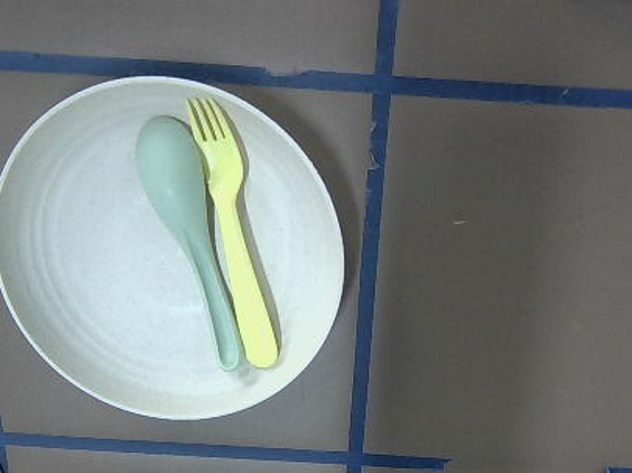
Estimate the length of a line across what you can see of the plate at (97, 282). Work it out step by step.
Physical span ≈ 19.8 cm
Opposite edges: (167, 78), (167, 417)
Apparent span = 417 - 78 = 339 px
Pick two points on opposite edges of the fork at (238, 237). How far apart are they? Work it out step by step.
Physical span ≈ 15.7 cm
Opposite edges: (206, 98), (269, 366)
Apparent span = √((269 - 206)² + (366 - 98)²) = 275 px
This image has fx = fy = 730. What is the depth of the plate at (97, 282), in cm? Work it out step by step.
Distance = focal length · physical span / apparent span = 730 · 19.8 / 339 = 42.6 cm
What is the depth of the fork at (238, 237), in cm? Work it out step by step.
Distance = focal length · physical span / apparent span = 730 · 15.7 / 275 = 41.7 cm
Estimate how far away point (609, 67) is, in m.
0.394
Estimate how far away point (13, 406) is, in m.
0.477
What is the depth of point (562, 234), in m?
0.429
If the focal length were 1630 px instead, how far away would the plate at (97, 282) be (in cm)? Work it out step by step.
Distance = focal length · physical span / apparent span = 1630 · 19.8 / 339 = 95.2 cm
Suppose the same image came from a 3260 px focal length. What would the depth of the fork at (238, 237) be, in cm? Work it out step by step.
Distance = focal length · physical span / apparent span = 3260 · 15.7 / 275 = 186.1 cm
